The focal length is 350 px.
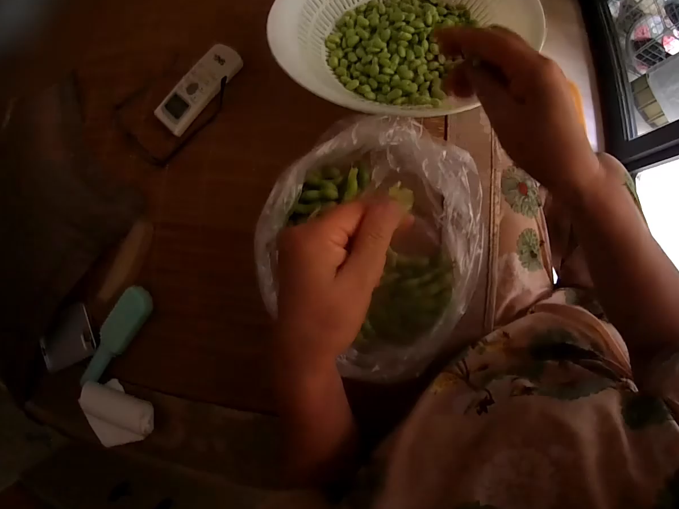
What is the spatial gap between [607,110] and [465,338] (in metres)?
1.078

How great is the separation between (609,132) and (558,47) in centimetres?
34.2

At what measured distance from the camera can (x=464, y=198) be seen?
0.339 meters

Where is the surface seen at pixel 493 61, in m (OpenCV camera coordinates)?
(0.092, -0.124, 0.180)

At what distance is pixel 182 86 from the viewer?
373 mm

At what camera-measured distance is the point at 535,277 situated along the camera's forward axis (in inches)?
15.53

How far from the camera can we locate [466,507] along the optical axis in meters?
0.176

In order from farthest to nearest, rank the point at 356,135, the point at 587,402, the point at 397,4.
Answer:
the point at 397,4
the point at 356,135
the point at 587,402

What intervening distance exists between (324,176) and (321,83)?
0.101m

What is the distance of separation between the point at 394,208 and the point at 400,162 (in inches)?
6.18

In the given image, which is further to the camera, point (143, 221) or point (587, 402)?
point (143, 221)

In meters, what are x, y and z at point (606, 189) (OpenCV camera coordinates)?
(0.170, -0.043, 0.174)

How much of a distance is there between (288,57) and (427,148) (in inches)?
6.60

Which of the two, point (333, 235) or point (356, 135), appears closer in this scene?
point (333, 235)

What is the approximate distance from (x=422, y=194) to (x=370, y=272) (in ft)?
0.595

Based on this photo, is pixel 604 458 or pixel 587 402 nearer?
pixel 604 458

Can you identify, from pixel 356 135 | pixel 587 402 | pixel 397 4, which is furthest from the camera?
pixel 397 4

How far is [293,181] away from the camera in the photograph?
0.998ft

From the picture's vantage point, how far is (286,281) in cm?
21.0

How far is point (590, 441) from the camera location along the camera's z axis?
0.159 meters

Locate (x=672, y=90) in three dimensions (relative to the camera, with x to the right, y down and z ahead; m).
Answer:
(1.130, -0.594, 0.689)

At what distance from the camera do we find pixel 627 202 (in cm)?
17.7

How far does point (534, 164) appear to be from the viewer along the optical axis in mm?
188
